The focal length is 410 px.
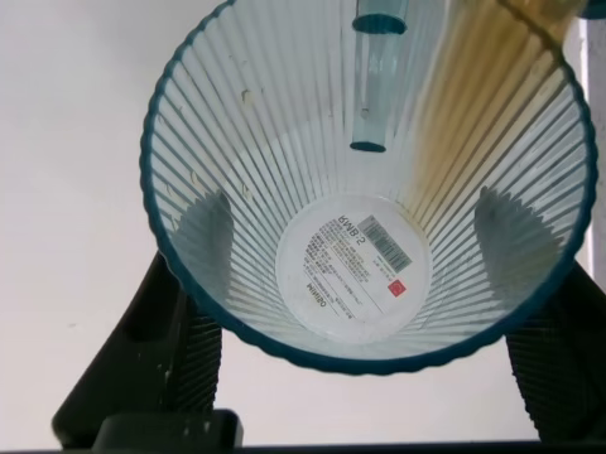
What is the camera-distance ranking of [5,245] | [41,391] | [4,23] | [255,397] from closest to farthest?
[4,23] < [5,245] < [41,391] < [255,397]

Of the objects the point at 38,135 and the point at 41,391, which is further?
the point at 41,391

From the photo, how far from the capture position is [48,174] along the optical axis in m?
0.329

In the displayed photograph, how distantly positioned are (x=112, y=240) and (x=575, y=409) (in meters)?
0.350

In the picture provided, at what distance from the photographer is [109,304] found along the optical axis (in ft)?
1.221

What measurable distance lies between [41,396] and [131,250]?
0.592 feet

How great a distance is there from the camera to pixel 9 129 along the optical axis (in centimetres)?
31.7

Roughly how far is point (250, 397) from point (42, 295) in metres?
0.230

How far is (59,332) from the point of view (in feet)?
1.236

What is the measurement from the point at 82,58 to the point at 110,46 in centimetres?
2.3

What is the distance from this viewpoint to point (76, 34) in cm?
29.7

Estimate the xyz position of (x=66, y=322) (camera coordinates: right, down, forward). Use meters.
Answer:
(-0.212, 0.086, 0.374)

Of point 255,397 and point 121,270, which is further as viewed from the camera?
point 255,397

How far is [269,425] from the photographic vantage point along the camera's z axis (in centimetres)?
46.1

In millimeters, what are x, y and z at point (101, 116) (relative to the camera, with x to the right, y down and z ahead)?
(-153, -84, 314)

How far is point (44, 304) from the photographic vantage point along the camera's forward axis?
0.367 metres

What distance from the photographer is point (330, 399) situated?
460 millimetres
